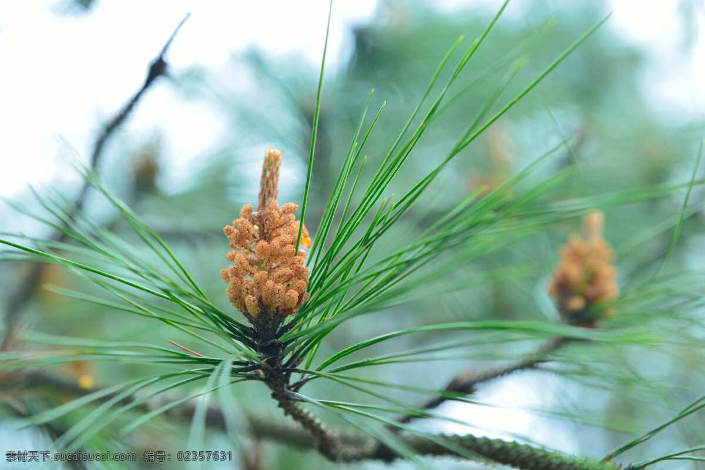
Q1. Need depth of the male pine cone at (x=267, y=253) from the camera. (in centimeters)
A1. ~26.1 cm

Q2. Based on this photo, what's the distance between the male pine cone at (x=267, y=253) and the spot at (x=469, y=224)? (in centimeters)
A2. ~6.1 cm

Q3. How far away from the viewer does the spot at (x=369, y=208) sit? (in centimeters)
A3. ~25.2 cm

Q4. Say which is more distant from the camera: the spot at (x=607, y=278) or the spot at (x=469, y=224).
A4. The spot at (x=607, y=278)

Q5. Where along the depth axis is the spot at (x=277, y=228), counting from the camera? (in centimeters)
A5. ~26.5 cm

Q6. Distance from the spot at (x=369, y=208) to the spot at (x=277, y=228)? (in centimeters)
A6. ~3.1 cm

